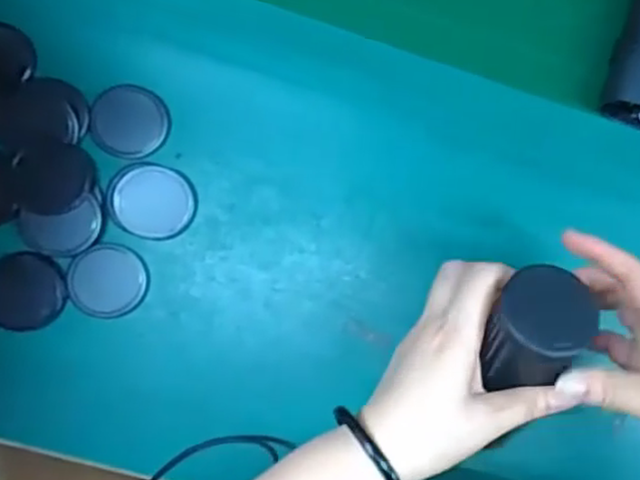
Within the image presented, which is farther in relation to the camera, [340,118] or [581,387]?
[340,118]

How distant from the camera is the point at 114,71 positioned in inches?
20.85

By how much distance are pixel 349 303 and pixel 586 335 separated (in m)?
0.204

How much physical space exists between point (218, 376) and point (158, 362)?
1.67 inches

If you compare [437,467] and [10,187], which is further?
[10,187]

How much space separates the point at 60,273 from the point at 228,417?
0.153 meters

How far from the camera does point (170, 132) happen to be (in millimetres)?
526

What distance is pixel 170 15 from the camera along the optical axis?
1.714ft

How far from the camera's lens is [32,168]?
0.520m

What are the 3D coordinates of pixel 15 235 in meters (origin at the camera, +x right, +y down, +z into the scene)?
(-0.202, -0.003, 0.530)

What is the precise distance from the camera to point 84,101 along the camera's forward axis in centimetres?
52.7

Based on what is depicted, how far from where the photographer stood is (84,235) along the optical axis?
518mm

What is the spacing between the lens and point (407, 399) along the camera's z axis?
0.343 meters

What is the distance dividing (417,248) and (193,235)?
162mm

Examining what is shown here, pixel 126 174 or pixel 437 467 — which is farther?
pixel 126 174

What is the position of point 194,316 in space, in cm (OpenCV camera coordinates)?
(-8.5, 5.6, 52.0)

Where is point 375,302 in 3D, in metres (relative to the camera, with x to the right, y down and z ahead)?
(0.043, 0.046, 0.502)

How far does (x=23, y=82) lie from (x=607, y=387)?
17.38 inches

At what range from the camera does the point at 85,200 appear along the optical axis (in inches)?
20.32

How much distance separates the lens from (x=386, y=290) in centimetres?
50.3

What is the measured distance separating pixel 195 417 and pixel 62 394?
3.53 inches
